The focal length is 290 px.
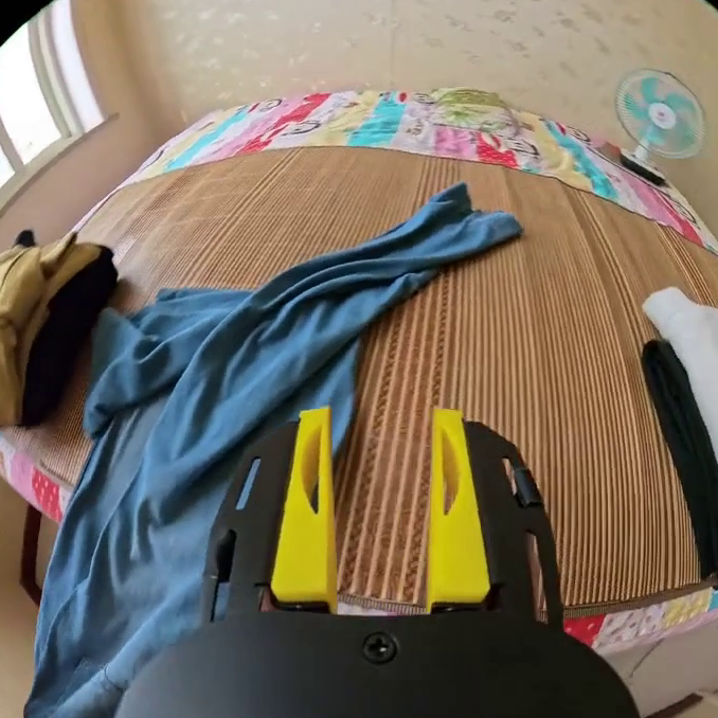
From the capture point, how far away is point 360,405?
0.973 feet

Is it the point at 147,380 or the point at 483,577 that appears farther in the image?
the point at 147,380

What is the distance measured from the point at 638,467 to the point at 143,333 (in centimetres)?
66.4

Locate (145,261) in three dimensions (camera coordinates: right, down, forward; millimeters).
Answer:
(-423, -214, 502)

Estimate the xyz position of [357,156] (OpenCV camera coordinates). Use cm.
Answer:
(-1.1, -48.3, 62.9)

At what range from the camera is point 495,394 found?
28.7 cm

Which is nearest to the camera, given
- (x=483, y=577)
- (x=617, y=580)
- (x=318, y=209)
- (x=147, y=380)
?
(x=483, y=577)

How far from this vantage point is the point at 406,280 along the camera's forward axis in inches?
14.62

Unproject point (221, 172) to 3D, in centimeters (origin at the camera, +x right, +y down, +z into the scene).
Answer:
(-36.1, -50.9, 67.7)

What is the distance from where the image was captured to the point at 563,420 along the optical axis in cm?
26.3

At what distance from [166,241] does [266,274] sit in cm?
30.6

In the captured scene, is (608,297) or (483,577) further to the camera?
(608,297)

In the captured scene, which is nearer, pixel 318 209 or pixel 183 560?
pixel 183 560

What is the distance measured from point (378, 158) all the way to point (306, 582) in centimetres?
76.5

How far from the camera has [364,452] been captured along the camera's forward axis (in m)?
0.268

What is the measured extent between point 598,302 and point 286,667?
0.507 metres

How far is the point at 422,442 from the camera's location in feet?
0.879

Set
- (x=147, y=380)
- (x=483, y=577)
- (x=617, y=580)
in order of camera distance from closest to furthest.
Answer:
(x=483, y=577) → (x=617, y=580) → (x=147, y=380)

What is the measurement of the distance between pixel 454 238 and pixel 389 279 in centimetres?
13.5

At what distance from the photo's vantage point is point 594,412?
264 millimetres

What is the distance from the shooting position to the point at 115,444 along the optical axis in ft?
0.965

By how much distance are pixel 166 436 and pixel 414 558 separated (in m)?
0.283

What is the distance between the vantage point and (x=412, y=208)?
1.586 feet
